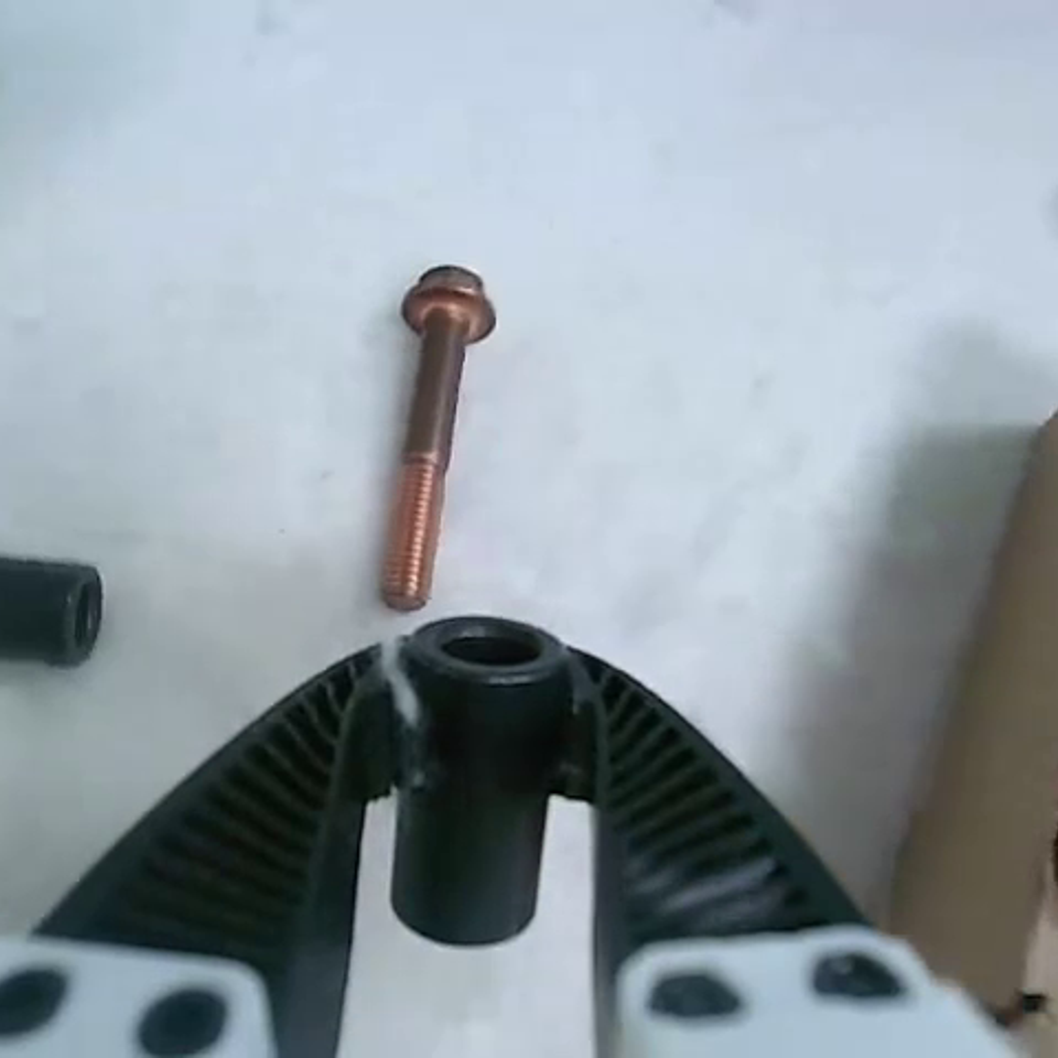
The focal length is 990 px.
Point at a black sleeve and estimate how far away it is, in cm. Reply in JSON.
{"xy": [479, 774], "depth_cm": 12.1}
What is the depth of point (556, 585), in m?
0.203
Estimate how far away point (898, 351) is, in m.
0.249
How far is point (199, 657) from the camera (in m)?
0.185
